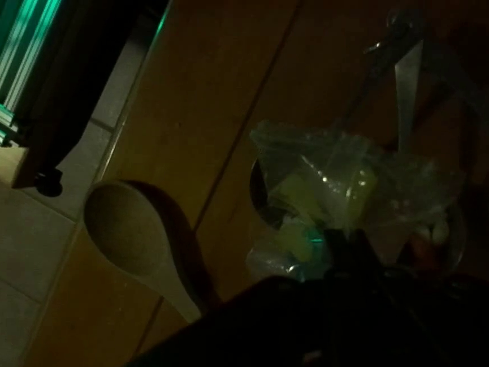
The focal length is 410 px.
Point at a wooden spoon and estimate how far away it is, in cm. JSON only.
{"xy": [125, 232], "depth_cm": 30.2}
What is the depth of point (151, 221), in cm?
29.6
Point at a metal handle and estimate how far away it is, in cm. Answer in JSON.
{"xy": [407, 90], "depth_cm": 23.7}
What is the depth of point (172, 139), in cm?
29.6
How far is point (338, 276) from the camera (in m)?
0.126
